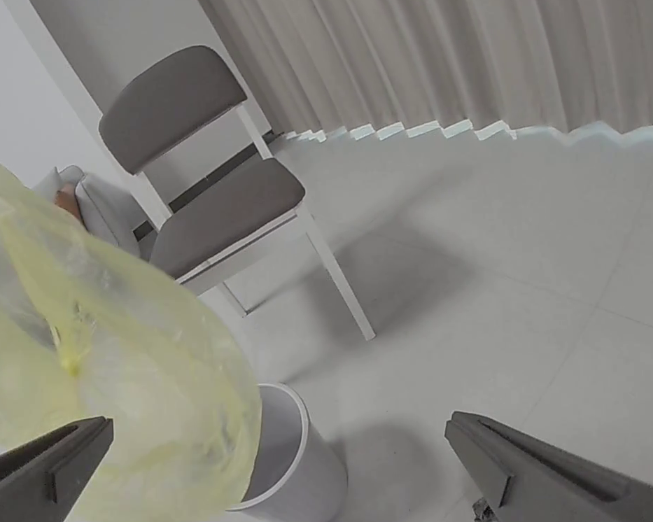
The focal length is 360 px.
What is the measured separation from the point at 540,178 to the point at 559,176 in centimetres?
6.0

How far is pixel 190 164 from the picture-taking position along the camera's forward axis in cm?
259.6

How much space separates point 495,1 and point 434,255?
0.894 m

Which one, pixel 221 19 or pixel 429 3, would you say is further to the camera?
pixel 221 19

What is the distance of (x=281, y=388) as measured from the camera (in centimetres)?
59.0

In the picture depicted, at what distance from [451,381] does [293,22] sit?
191.5cm

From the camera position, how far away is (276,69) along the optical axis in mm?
2227

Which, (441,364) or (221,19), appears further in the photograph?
(221,19)

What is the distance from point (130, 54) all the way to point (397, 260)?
239.5 cm

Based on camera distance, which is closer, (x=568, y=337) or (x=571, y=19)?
(x=568, y=337)

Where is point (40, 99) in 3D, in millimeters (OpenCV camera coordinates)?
(-1796, -1030, 1741)

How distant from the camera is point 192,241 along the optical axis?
2.326 feet

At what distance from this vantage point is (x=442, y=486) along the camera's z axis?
0.573m

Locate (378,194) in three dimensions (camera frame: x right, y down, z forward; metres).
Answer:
(0.213, -0.269, 1.463)

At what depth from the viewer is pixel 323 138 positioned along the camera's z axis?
2.400 m

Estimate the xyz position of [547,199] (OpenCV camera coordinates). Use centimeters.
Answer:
(65.7, -17.4, 99.3)

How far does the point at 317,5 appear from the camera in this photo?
156.7 cm

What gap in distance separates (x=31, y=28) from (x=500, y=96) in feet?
7.122

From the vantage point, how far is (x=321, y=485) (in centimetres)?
53.6

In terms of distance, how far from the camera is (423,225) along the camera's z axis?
1.168m

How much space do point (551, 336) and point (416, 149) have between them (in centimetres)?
116.9

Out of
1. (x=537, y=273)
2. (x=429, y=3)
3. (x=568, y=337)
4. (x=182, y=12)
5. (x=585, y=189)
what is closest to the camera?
(x=568, y=337)

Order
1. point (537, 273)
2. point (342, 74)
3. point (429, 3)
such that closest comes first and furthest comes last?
point (537, 273) < point (429, 3) < point (342, 74)
